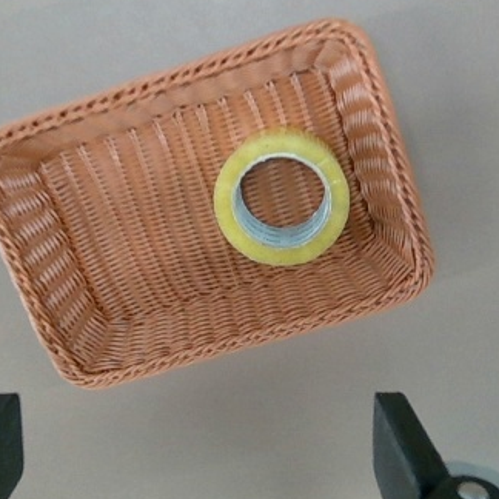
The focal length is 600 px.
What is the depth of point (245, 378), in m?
0.591
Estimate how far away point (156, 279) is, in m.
0.565
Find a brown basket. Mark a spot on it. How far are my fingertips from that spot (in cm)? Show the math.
Where the fingertips would meet: at (199, 406), depth ~ 16.4 cm
Brown basket: at (94, 188), depth ~ 54.8 cm
Forward = object depth - fingertip depth = 54.8 - 16.4 = 38.4 cm
Right of the fingertips ~ -12.1 cm
Down from the fingertips ~ -5.5 cm
Total distance = sqrt(forward**2 + right**2 + down**2) = sqrt(38.4**2 + (-12.1)**2 + (-5.5)**2) = 40.6 cm
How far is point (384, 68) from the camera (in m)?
0.521
